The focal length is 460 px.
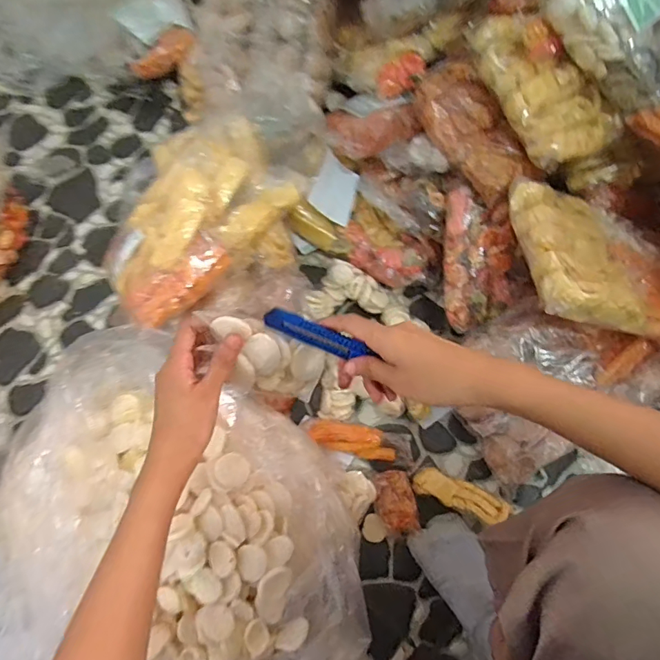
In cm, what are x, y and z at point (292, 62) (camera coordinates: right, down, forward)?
(-5.3, -37.6, 64.8)

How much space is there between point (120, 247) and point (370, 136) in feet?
1.22

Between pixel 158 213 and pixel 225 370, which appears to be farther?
pixel 158 213

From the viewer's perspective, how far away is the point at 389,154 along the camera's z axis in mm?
680

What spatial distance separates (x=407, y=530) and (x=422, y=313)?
0.33m

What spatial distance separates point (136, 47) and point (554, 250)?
2.627 ft

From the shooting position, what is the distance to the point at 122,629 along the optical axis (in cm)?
27.7

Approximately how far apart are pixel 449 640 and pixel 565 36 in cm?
73.2

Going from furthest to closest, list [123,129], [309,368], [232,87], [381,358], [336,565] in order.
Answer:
[123,129] → [232,87] → [336,565] → [309,368] → [381,358]

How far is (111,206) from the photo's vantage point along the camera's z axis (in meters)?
0.83

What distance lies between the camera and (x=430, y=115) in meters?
0.60

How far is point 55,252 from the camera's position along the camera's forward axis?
791 millimetres

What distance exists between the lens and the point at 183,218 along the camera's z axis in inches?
23.20

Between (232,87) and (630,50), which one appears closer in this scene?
(630,50)

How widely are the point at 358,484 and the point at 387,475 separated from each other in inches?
1.71

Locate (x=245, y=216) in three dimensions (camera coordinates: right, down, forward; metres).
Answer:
(-0.110, -0.149, 0.608)

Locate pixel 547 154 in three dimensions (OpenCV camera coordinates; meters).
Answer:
(0.258, -0.208, 0.546)

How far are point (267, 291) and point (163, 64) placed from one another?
1.719 feet

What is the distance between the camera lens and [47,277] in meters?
0.78

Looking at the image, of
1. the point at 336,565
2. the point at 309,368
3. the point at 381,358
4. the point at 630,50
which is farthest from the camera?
the point at 630,50

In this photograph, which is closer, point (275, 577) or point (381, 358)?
point (381, 358)

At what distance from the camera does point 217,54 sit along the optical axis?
66.6 cm

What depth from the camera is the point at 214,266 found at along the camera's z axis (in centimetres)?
61.0
